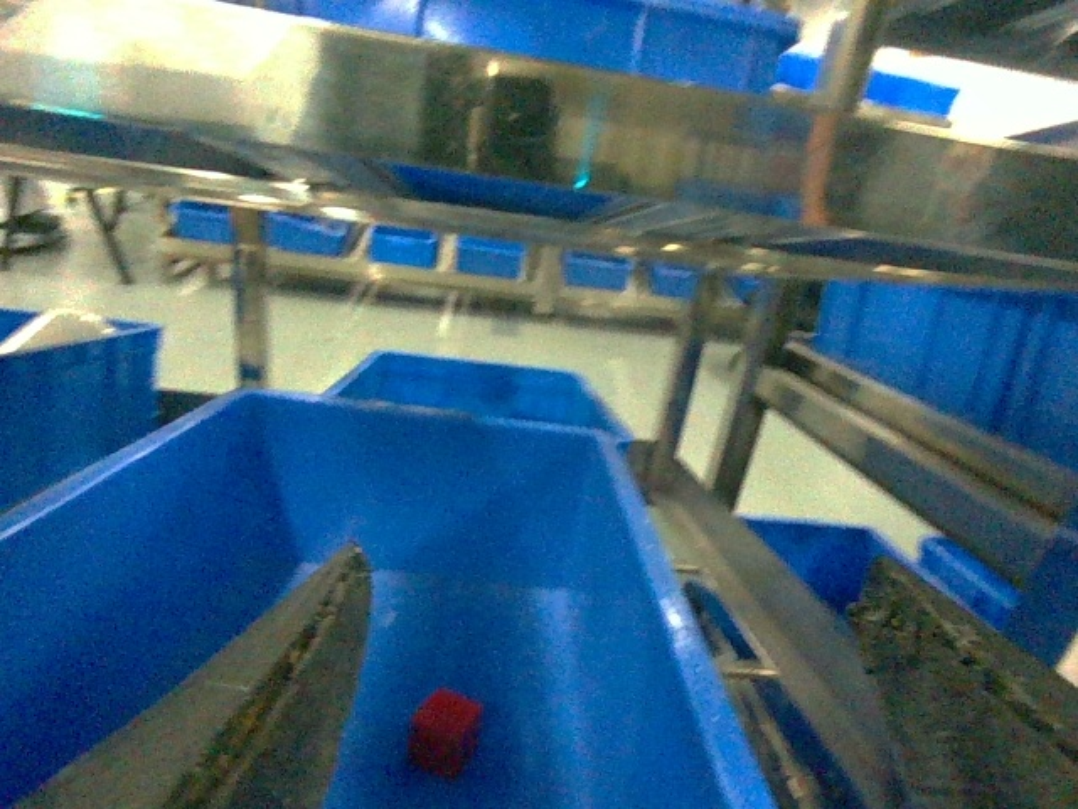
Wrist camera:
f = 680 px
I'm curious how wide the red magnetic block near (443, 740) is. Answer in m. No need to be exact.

The red magnetic block near (443, 740): about 0.05 metres.

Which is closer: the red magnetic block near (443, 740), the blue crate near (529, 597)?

The red magnetic block is closer to the camera.

